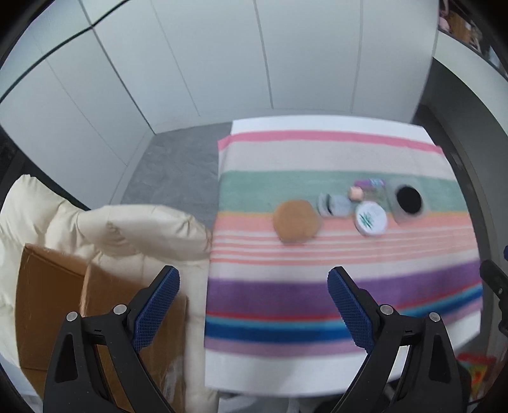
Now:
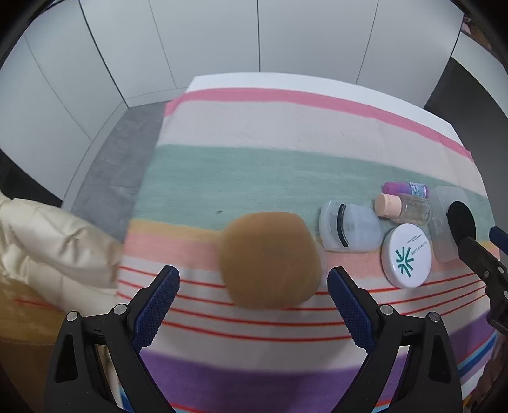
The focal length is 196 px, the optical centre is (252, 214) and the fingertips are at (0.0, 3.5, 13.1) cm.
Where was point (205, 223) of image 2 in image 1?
[262, 209]
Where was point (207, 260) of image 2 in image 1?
[267, 227]
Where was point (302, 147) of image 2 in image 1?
[307, 167]
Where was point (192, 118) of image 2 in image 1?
[241, 153]
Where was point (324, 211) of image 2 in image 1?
[319, 199]
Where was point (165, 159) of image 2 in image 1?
[232, 178]
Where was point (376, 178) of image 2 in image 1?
[351, 179]
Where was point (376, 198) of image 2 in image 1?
[349, 190]
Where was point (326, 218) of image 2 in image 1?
[320, 202]
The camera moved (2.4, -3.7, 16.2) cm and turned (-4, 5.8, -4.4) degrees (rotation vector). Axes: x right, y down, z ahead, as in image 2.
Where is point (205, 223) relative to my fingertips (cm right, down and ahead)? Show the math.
Match in image 1: (262, 209)
Lens distortion: small
With the camera's turn undone = (262, 209) rotated by (4, -5.8, 4.4) degrees = (243, 195)
Shift in x = 243 - 205 = 38 px
Pixels from centre = 243 - 252 = -9 px
Depth = (focal length * move right - pixels from centre * move ahead) / shift = (196 * 2.4 - (-9) * 16.2) / 38 = (470.4 - (-145.8)) / 38 = 616.2 / 38 = 16.2 cm
Right of the camera = (x - centre x) * depth / focal length = (205 - 252) * 16.2 / 196 = -3.9 cm
Down from the camera = (y - centre y) * depth / focal length = (223 - 214) * 16.2 / 196 = 0.7 cm
Offset = (right, down, depth) - fingertips = (-3.9, 0.7, 16.2) - (0.0, 3.5, 13.1) = (-3.9, -2.8, 3.1) cm
Between the fingers? no
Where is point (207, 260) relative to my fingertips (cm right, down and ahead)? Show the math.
Match in image 1: (267, 227)
Lens distortion: too large to triangulate
Depth ~ 14.2 cm
Right of the camera ~ -3.4 cm
Down from the camera ~ 3.4 cm
Offset = (right, down, depth) - fingertips = (-3.4, 3.4, 14.2) - (0.0, 3.5, 13.1) = (-3.4, -0.1, 1.1) cm
Between the fingers? maybe
